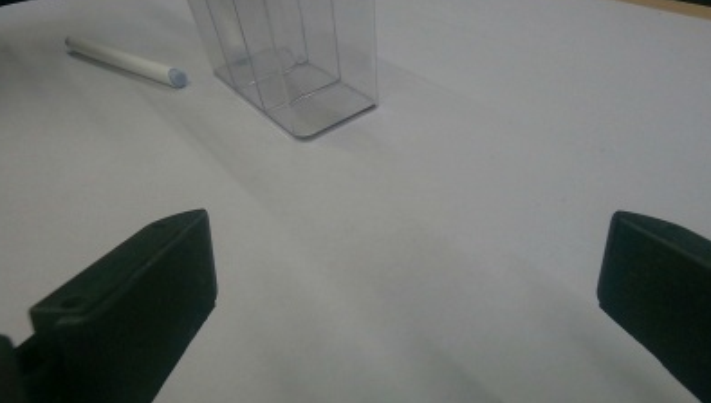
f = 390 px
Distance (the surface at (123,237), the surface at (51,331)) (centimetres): 14.5
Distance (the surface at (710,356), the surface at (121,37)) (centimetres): 43.4
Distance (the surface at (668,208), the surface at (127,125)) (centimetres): 29.5
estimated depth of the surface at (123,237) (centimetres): 17.7
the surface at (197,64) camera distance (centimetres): 30.3
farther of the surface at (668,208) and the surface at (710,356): surface at (668,208)
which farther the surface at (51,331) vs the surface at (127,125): surface at (127,125)
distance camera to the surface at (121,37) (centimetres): 35.5
